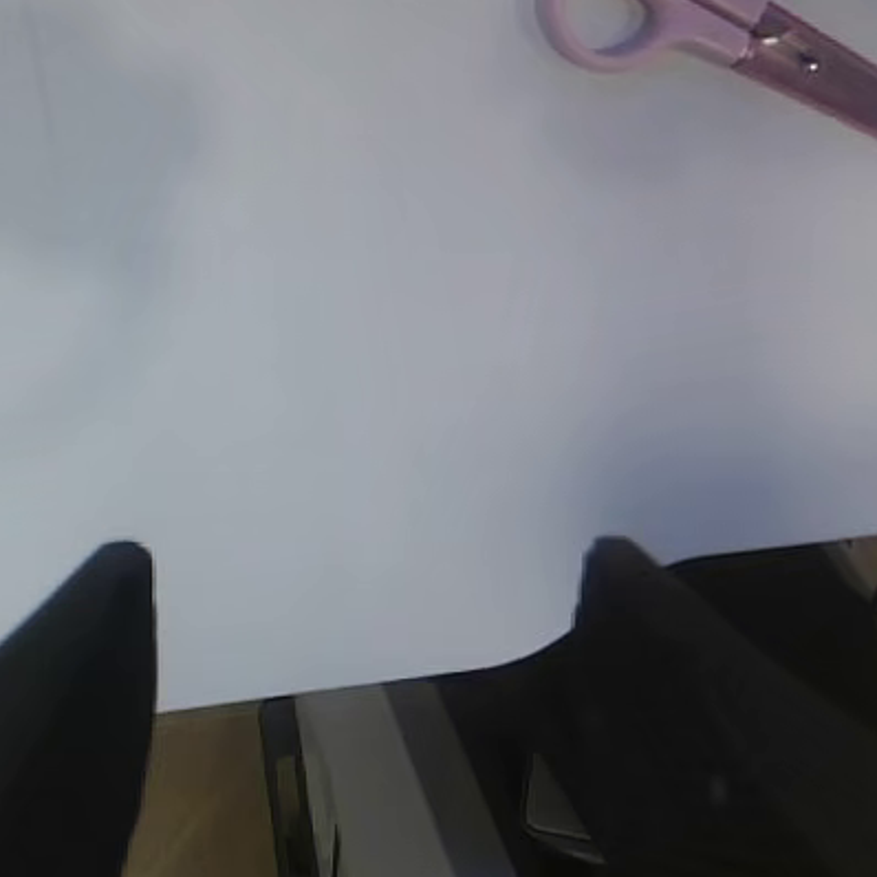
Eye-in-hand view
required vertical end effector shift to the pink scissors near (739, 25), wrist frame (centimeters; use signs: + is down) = -5
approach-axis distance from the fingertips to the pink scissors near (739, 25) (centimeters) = 19
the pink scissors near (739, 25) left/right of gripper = right
